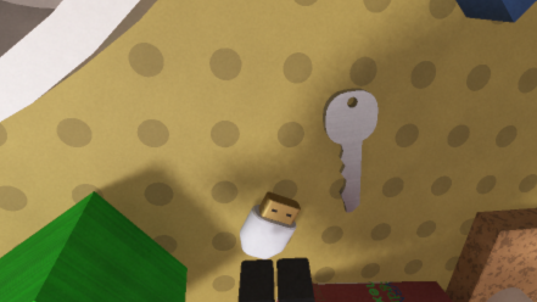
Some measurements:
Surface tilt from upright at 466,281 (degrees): 0
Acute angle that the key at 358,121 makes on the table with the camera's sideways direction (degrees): 84
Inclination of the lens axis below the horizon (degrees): 64
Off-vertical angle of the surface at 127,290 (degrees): 0
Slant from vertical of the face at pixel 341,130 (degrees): 90
